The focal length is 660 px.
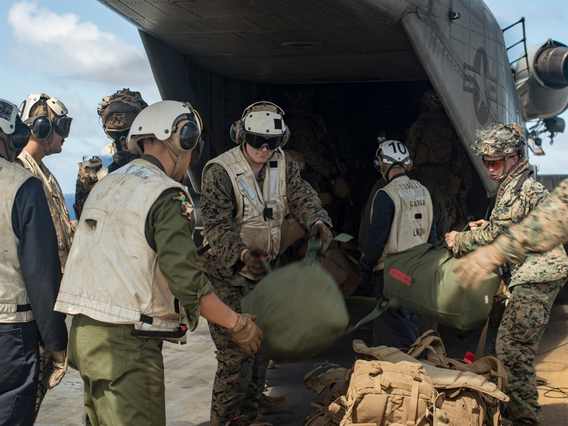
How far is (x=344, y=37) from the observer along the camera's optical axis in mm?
5192

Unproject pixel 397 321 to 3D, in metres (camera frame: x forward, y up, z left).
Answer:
(4.70, -0.77, -0.80)

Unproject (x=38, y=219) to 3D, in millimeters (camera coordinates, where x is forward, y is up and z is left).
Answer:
(2862, -28, 1064)

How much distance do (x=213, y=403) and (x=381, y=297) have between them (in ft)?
5.25

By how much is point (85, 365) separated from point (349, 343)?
158 inches

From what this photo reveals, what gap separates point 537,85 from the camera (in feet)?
29.9

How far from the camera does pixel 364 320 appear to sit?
3.40 meters

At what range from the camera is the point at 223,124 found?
21.3 ft

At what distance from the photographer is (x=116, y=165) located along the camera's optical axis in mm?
4311

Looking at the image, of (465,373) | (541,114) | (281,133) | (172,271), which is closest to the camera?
(172,271)

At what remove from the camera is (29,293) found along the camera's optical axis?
2817 millimetres

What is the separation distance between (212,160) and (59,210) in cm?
103

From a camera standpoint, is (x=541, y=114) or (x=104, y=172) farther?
(x=541, y=114)

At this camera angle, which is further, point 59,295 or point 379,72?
point 379,72

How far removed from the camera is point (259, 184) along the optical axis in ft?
13.2

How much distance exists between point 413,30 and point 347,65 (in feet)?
3.72

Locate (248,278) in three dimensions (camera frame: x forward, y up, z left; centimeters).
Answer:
(387, -38, 21)

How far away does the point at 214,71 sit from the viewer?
6381mm

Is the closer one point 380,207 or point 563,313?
point 380,207

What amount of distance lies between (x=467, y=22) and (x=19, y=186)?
437 centimetres

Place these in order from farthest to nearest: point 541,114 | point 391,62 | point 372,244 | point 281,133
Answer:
point 541,114 > point 391,62 > point 372,244 > point 281,133

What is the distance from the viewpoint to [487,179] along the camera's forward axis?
5867 mm

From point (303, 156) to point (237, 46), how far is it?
186 centimetres
